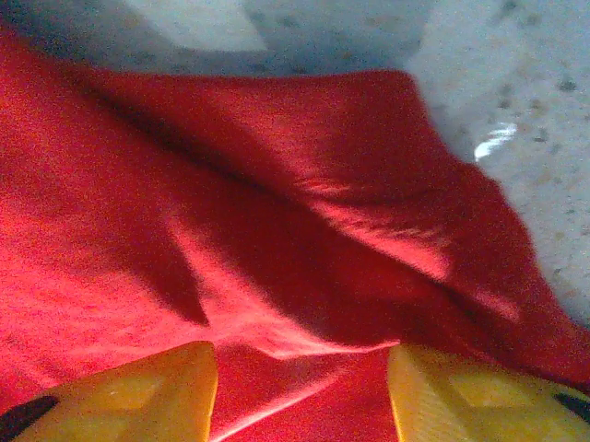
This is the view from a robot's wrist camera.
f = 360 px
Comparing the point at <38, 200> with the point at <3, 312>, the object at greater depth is the point at <3, 312>.
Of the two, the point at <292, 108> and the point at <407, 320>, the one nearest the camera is the point at <292, 108>.
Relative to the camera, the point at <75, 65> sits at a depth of 65 mm.
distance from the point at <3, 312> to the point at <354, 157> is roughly 102 mm
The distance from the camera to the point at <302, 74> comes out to 67 mm.
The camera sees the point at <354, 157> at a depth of 71 mm.
